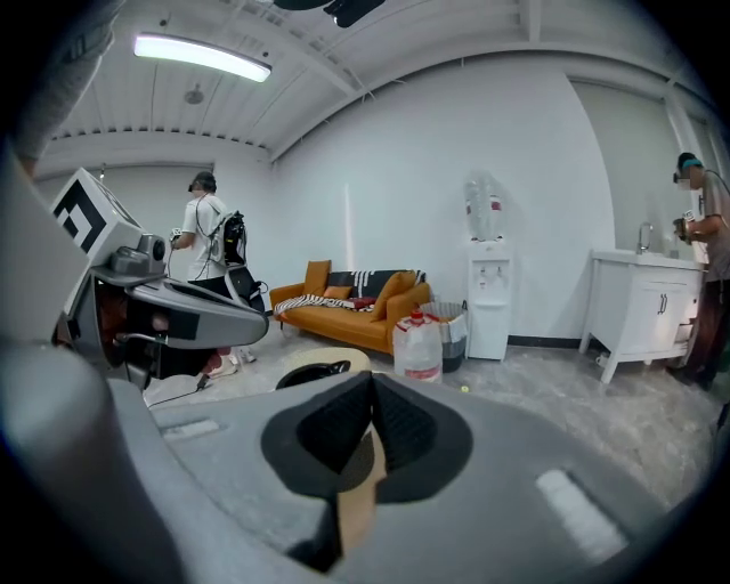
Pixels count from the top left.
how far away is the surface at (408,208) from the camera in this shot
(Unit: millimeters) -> Roughly 1520 millimeters
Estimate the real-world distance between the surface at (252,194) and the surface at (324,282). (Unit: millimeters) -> Roughly 1978 millimeters
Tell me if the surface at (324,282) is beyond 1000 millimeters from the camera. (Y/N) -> Y
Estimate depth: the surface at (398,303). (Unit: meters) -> Roughly 1.031 meters
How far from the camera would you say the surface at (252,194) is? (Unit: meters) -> Roughly 2.323 meters
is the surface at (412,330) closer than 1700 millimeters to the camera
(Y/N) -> Y
